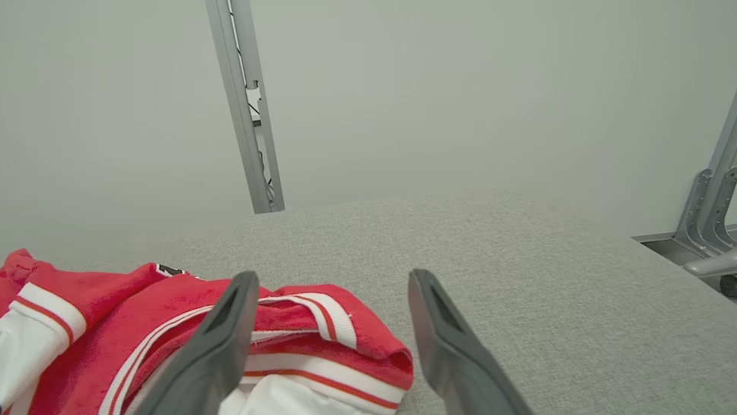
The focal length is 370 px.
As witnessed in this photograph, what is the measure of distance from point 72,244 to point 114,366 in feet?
1.103

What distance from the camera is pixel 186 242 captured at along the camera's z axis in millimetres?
407

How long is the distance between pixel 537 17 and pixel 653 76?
28.5 centimetres

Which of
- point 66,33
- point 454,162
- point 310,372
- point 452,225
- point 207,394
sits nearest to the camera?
point 207,394

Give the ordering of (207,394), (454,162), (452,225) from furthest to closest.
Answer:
(454,162) > (452,225) > (207,394)

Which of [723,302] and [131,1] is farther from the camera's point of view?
[131,1]

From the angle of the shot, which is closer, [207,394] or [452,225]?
[207,394]

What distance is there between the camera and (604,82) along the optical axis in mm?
775

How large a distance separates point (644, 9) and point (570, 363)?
0.765 metres

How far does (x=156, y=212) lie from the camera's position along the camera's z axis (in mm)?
718

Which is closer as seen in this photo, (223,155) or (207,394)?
(207,394)

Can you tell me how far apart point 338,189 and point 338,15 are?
1.077 feet

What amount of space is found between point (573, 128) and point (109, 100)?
902 millimetres

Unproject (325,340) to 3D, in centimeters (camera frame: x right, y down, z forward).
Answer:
(-2.4, 7.3, 20.2)

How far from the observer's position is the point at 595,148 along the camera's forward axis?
83.9cm

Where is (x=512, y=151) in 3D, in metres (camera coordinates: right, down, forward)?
(0.296, -0.117, 0.811)

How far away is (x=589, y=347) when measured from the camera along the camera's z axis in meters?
0.261

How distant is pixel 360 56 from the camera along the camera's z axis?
0.679 meters

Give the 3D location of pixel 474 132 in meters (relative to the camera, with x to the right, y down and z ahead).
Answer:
(0.211, -0.150, 0.780)

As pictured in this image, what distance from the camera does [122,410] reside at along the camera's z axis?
177 millimetres

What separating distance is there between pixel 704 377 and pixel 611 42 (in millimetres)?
696

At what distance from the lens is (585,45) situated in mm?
737

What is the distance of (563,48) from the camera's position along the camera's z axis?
733 mm
